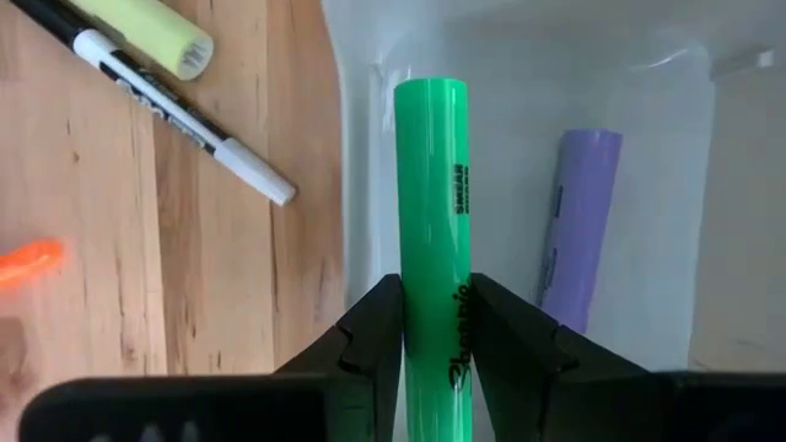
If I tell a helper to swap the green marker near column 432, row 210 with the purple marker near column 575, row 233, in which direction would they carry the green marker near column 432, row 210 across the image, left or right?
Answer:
right
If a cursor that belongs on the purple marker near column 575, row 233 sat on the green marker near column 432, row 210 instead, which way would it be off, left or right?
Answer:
left
